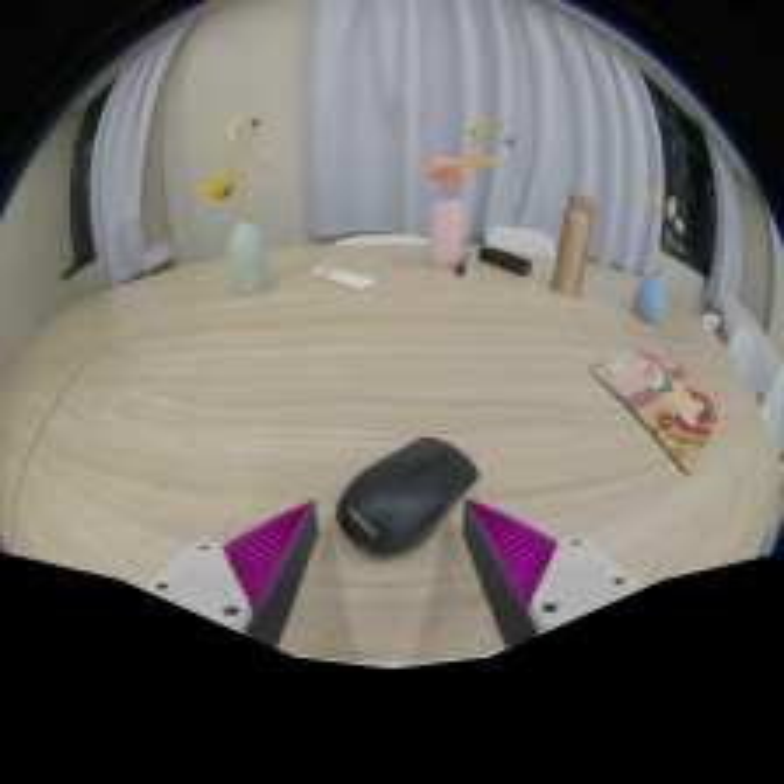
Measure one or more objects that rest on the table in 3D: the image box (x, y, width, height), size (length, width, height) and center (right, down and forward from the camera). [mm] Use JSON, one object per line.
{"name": "black computer mouse", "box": [336, 438, 144, 118], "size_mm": [95, 52, 35], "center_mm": [11, 70, 195]}

